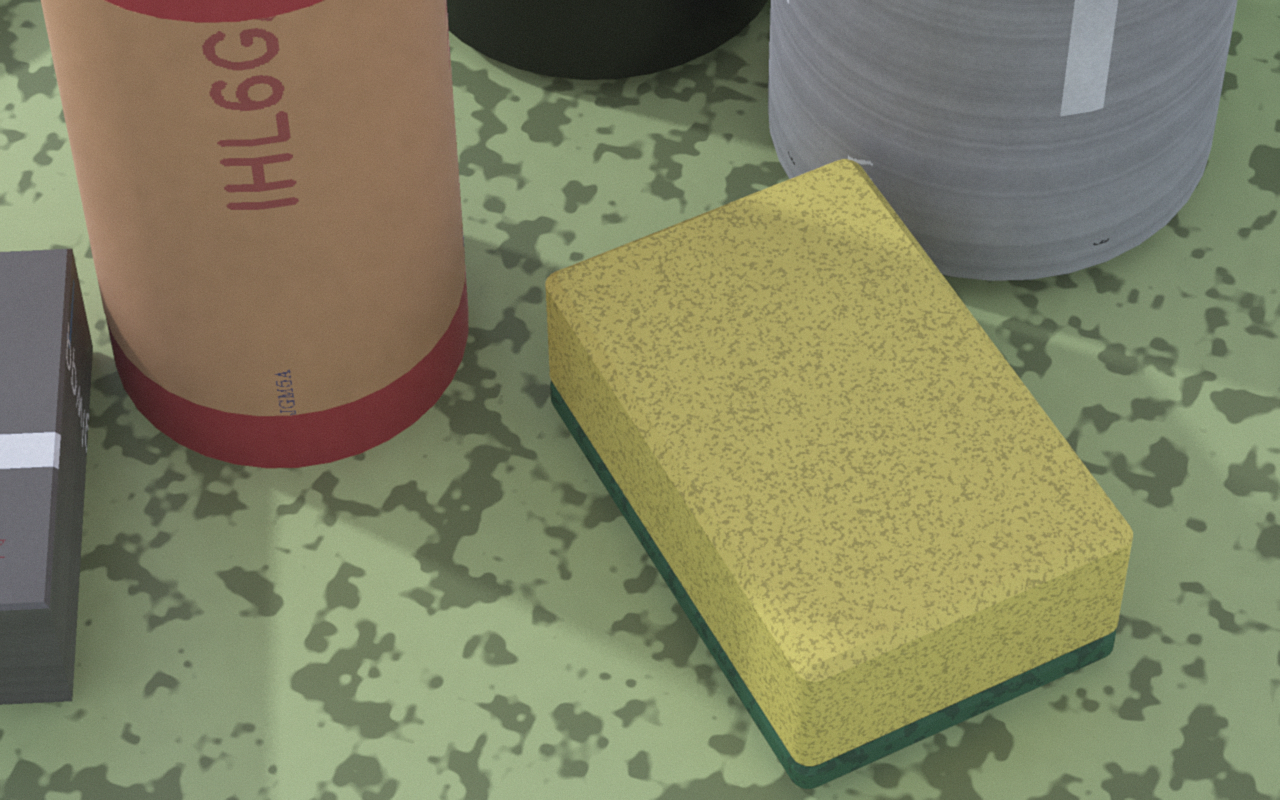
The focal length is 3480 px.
[request] Is the spot at pixel (461, 33) nearer the camera than the sponge at pixel (834, 470), or is it the reverse?
[reply] sponge at pixel (834, 470)
[request] what depth is the spot at pixel (714, 576) at
I need it in cm.
[reply] 56.3
[request] At what distance from the camera does the spot at pixel (258, 170) appear in cm?
[reply] 54.7
